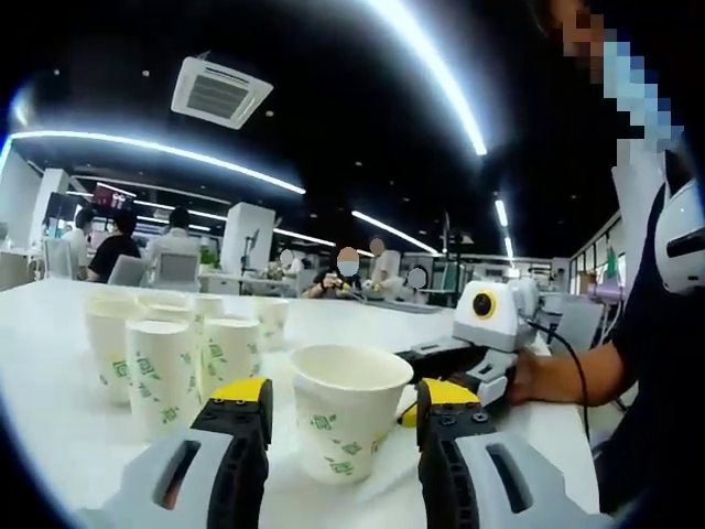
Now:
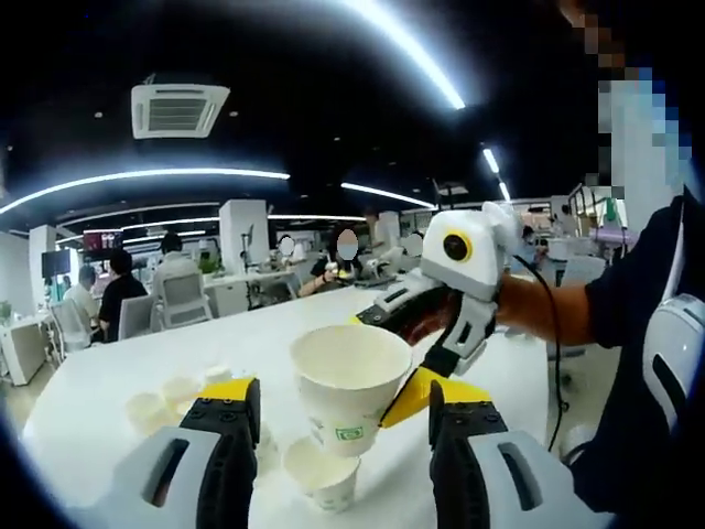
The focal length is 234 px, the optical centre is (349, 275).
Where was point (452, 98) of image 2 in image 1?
[475, 144]
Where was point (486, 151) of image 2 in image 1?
[498, 203]
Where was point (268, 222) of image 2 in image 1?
[272, 234]
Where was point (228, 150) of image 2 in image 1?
[254, 150]
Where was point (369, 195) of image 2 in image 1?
[376, 229]
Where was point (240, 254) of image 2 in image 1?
[240, 257]
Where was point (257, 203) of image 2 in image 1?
[266, 212]
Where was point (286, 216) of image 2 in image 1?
[291, 233]
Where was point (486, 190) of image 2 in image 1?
[491, 243]
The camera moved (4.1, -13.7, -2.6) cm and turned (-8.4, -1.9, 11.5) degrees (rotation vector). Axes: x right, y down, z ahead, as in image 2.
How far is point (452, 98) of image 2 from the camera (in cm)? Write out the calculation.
In image 1: (475, 144)
Lens distortion: too large to triangulate
Depth by eye ≈ 178.6 cm
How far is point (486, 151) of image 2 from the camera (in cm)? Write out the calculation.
In image 1: (498, 203)
Lens distortion: too large to triangulate
Depth by eye ≈ 315.1 cm
